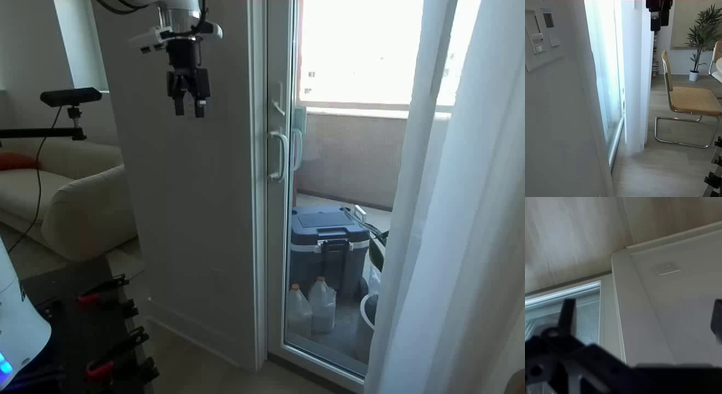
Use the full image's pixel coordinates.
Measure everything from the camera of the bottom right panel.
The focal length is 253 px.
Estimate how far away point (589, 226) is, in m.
1.250
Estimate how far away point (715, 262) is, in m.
0.787
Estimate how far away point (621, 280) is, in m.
0.861
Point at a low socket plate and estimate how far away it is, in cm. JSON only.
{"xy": [666, 268], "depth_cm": 84.5}
